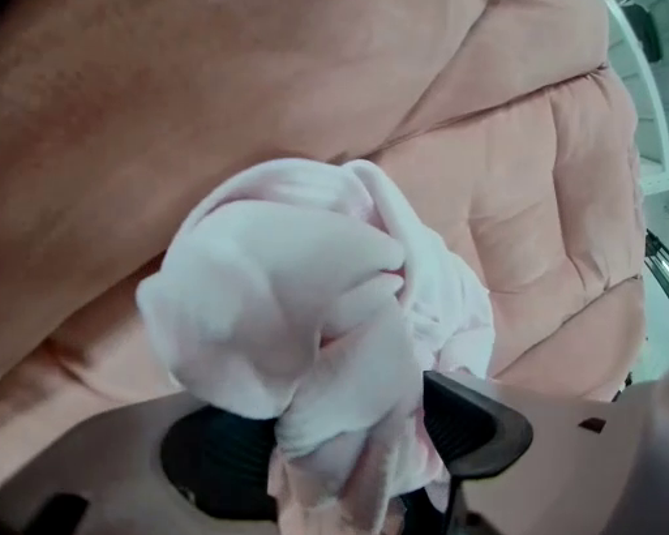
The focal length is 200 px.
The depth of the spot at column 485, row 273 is 0.21 m.
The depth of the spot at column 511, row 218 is 0.17 m.
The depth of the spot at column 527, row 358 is 0.19 m.
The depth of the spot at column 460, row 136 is 0.14 m.
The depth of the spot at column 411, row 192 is 0.15 m.
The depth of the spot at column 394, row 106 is 0.11 m.
